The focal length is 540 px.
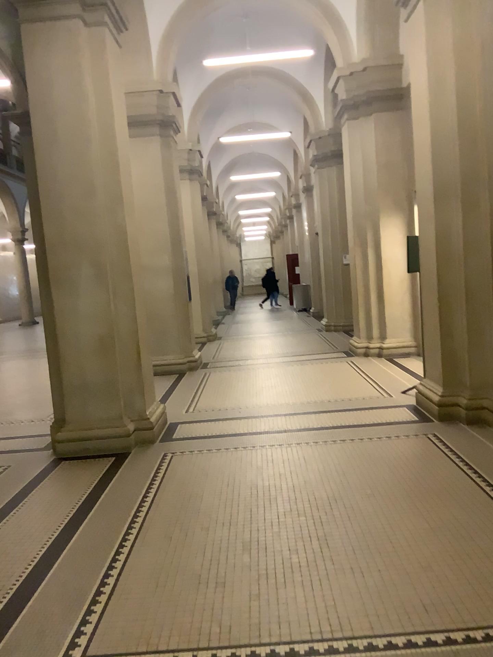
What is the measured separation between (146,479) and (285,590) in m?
1.88

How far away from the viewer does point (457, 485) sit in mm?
3664

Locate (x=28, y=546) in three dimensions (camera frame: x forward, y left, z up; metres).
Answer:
(3.28, 1.31, -1.36)

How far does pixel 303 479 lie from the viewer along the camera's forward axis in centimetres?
397

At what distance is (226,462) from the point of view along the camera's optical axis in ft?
14.7

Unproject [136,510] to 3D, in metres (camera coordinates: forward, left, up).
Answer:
(3.68, 0.74, -1.28)

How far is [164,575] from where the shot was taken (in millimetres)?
2842

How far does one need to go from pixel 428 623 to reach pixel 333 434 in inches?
105

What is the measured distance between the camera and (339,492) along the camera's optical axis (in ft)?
12.1

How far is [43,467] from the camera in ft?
15.3

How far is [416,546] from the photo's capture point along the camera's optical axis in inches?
115

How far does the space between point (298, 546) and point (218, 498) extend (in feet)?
2.97

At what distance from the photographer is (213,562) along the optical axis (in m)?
2.93

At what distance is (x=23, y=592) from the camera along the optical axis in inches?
109

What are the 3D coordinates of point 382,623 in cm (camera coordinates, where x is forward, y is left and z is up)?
(234, -59, -130)
